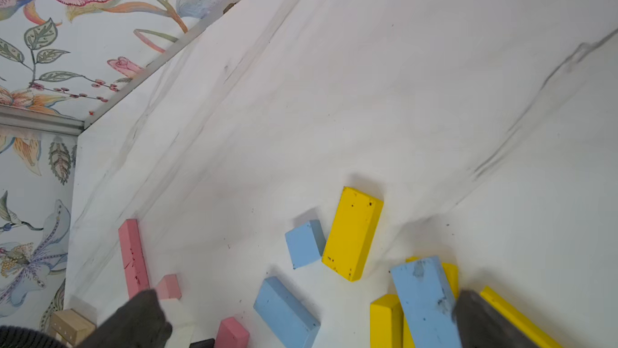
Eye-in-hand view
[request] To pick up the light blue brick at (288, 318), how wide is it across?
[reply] 1.4 inches
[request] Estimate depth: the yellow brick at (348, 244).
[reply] 9.2 inches
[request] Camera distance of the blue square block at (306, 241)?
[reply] 10.1 inches
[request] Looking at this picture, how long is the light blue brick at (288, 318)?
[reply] 2.4 inches
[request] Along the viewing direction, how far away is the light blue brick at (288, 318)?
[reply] 10.1 inches
